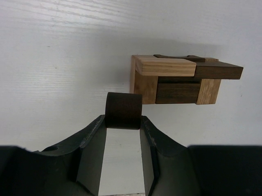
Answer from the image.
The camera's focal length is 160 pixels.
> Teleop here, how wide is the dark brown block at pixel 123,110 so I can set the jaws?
~3.1 cm
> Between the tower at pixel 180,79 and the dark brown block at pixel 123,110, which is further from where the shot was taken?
the tower
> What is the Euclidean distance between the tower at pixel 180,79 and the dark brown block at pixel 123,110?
~10.2 cm
